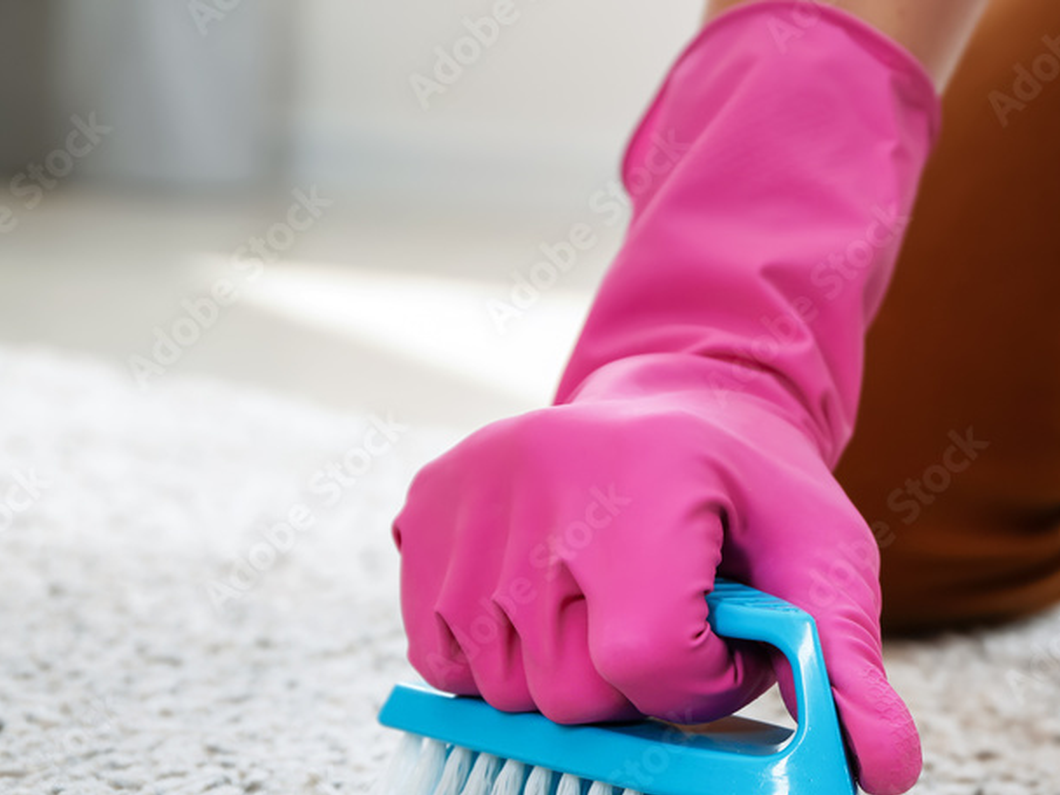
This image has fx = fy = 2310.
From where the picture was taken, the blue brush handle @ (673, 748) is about 664 mm away.
